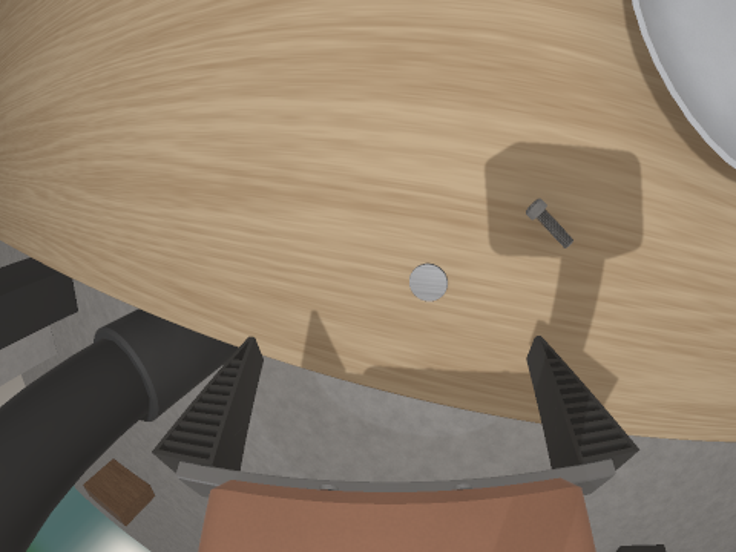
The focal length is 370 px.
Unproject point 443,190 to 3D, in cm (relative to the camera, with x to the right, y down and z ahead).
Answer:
(3.3, -3.7, 15.6)

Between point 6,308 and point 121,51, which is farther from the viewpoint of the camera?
point 6,308

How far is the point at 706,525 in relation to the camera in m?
0.932

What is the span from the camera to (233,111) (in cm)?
17.7

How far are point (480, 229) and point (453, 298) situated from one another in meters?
0.035

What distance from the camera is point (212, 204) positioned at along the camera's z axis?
0.648 feet

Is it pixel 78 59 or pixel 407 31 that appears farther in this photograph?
pixel 78 59

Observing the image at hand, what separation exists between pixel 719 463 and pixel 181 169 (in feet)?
6.086

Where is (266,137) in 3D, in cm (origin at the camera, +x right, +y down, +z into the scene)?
(-5.3, -7.0, 17.5)

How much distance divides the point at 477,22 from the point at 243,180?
0.140m

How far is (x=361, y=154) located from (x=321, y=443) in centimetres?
142.7

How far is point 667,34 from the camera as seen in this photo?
0.312ft

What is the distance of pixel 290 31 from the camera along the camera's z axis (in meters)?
0.155

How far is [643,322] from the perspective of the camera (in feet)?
0.463

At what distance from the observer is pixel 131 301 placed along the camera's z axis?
0.250 meters

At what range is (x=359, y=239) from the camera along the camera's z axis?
6.89 inches
